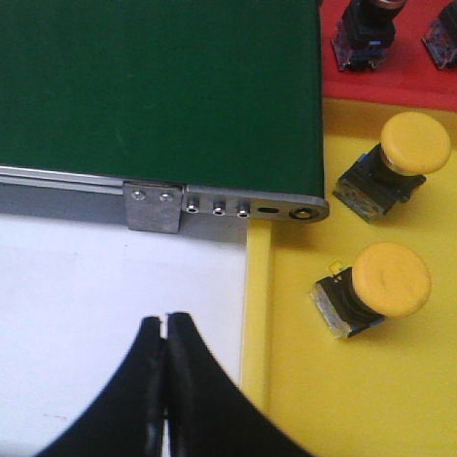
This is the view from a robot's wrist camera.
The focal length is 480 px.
| deeper object, the yellow tray at pixel [387, 396] vs the yellow button at pixel [392, 282] | the yellow tray |
| distance the yellow tray at pixel [387, 396] to the yellow button at pixel [392, 282] | 4 inches |
